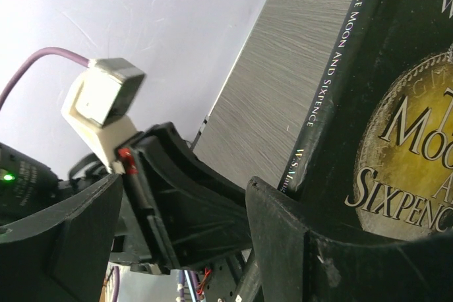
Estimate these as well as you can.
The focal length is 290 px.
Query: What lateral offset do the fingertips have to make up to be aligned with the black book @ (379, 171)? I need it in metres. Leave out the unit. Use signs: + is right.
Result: +0.102
